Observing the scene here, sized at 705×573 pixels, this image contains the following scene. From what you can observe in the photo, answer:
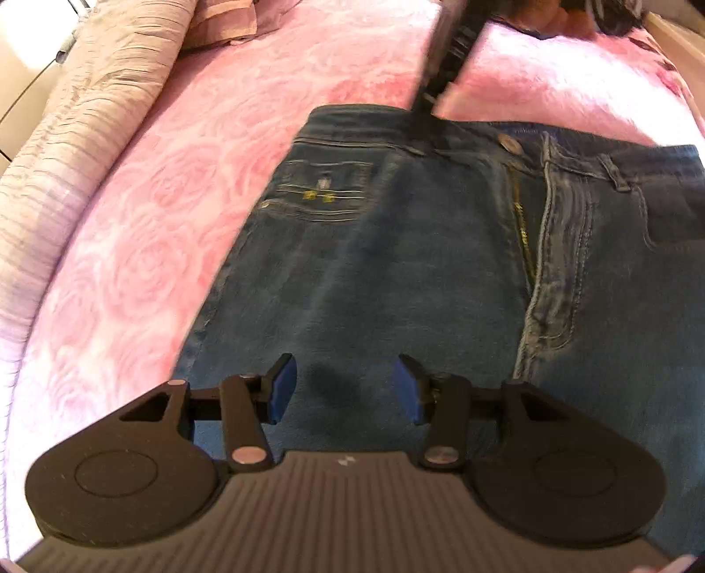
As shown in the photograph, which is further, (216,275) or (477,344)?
(216,275)

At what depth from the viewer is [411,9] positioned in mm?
374

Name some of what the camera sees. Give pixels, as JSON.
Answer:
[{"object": "plush pink blanket", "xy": [146, 185]}, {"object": "beige crinkled quilt", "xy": [75, 132]}]

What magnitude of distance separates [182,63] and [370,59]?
0.46 m

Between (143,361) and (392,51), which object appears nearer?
(143,361)

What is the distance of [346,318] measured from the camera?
0.619 ft

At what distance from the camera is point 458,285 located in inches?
7.23

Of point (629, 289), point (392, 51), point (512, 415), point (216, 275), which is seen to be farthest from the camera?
point (392, 51)

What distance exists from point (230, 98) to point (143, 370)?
0.35 metres

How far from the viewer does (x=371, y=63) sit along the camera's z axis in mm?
320

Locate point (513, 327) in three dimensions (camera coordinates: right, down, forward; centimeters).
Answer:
(9.1, 2.3, 16.8)

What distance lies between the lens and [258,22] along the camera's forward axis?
444 mm

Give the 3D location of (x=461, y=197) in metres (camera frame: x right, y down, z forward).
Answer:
(0.074, -0.060, 0.207)

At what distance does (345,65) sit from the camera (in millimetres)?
330

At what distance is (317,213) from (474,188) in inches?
4.34

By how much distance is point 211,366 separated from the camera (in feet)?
0.66

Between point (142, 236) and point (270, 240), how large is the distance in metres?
0.18

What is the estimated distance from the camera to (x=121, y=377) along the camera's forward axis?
0.23 m
